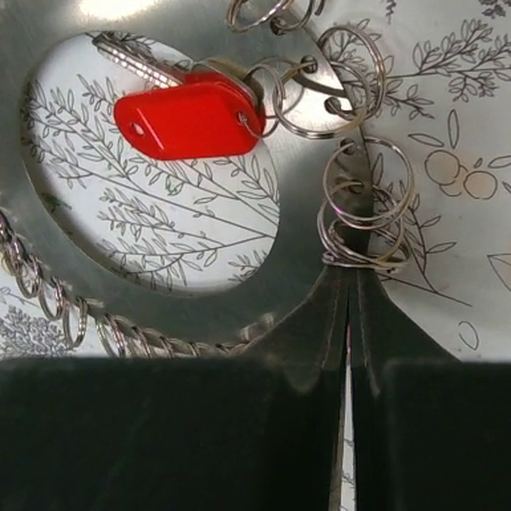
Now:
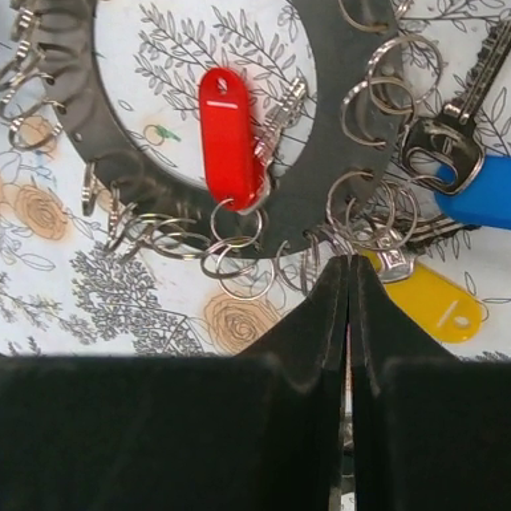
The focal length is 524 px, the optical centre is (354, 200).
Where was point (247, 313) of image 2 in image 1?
hidden
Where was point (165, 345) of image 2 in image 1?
hidden
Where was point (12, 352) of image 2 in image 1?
out of view
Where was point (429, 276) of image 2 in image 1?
hidden
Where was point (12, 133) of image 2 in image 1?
out of view
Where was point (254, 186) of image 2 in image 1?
moved
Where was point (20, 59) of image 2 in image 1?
out of view
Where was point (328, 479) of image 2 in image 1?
on the gripper
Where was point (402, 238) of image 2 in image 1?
hidden
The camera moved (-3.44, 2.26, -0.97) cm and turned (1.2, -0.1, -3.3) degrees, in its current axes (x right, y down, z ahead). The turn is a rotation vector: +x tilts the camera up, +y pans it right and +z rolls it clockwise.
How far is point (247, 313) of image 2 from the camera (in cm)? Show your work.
Match in image 1: hidden, so can't triangulate
Depth by eye ≈ 21.6 cm
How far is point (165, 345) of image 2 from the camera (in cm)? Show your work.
Match in image 1: hidden, so can't triangulate
Depth by eye ≈ 24.2 cm
